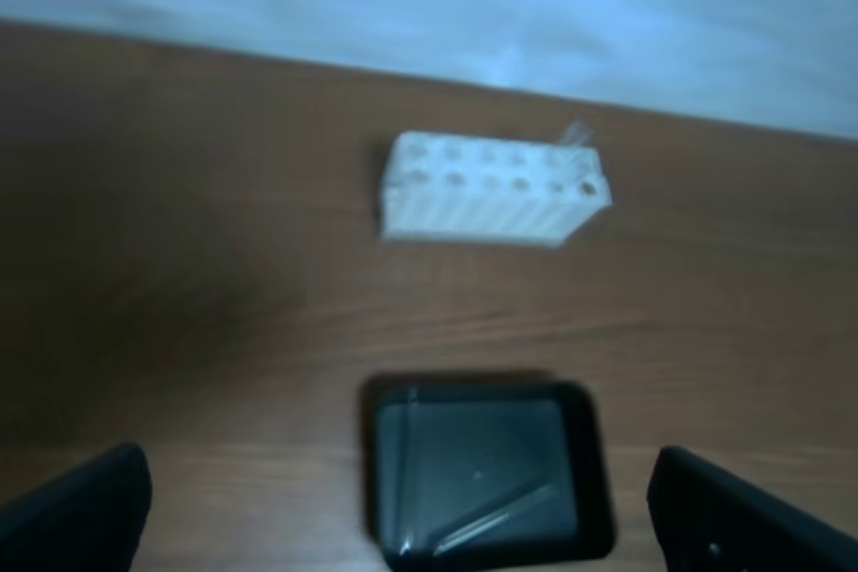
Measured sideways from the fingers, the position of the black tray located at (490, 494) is 2.4 in right.
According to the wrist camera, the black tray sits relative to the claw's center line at 10.4 in down.
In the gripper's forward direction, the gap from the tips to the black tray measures 9.1 in.
